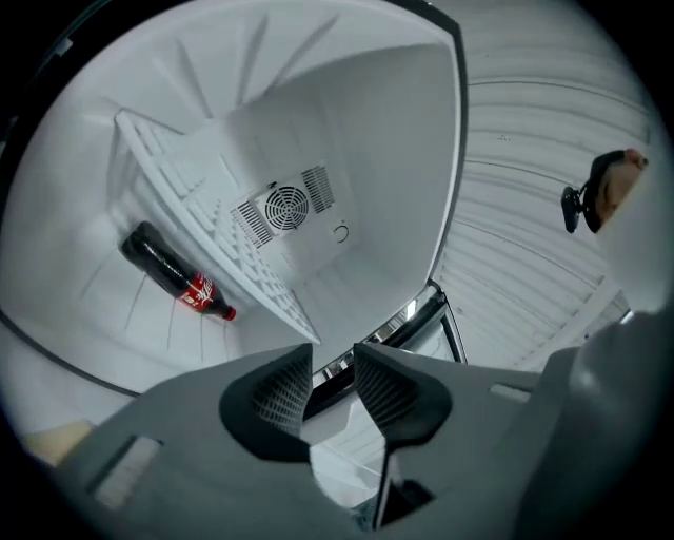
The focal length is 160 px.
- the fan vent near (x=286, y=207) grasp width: 0.080 metres.
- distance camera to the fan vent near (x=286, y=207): 0.270 metres.
